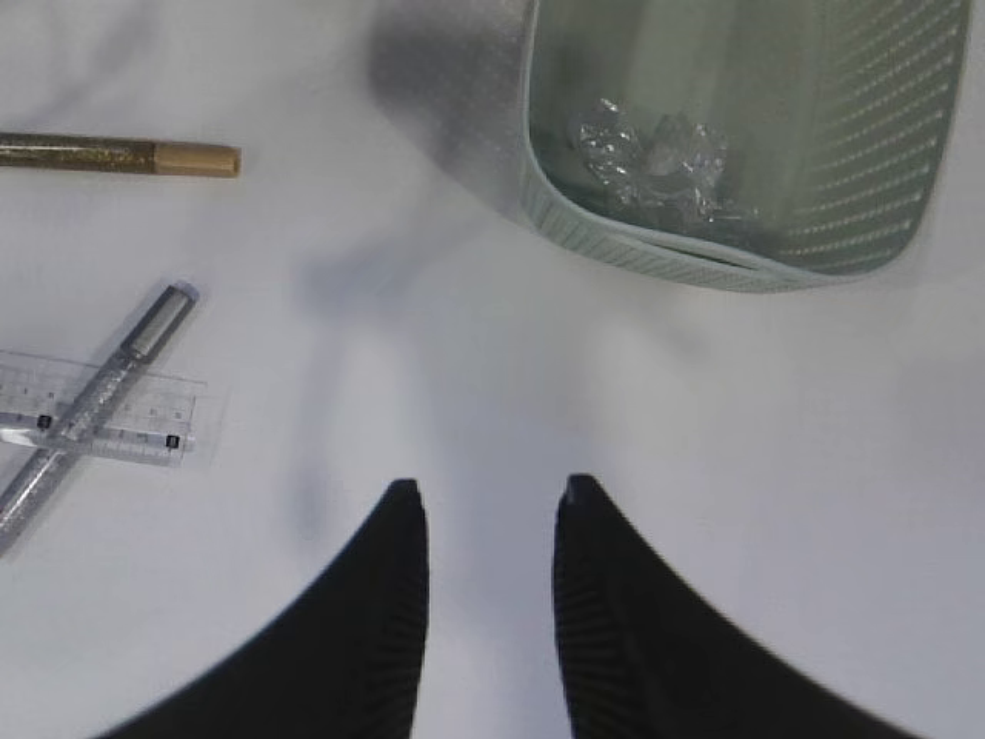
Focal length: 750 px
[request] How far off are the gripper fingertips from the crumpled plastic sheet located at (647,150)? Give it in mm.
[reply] My estimate: 235 mm.
